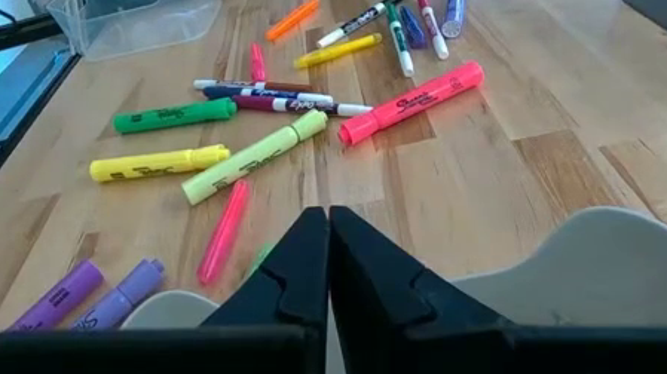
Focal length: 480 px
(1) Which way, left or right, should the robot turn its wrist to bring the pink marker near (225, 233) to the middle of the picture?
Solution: Left
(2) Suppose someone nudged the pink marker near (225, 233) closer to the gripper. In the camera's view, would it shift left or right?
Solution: Right
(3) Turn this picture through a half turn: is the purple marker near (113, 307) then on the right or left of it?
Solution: Right
